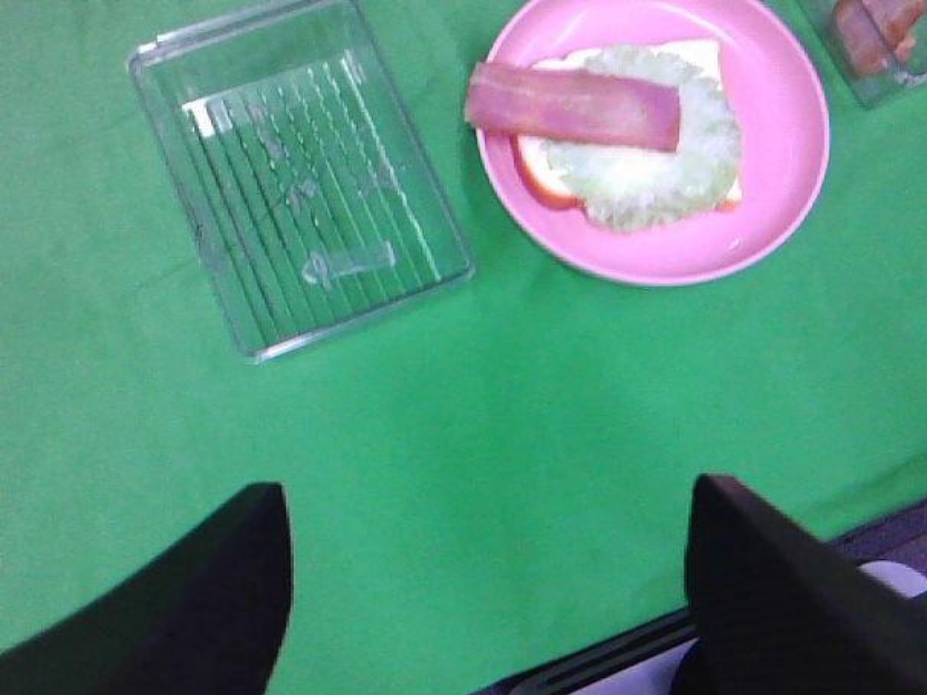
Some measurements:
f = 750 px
Question: Say whether the pink bacon strip located at <575, 106> is less than 26 centimetres from the pincer tips. Yes or no?
Answer: no

Question: Are my fingertips within 76 centimetres of the plate located at <773, 84>? Yes or no?
Answer: yes

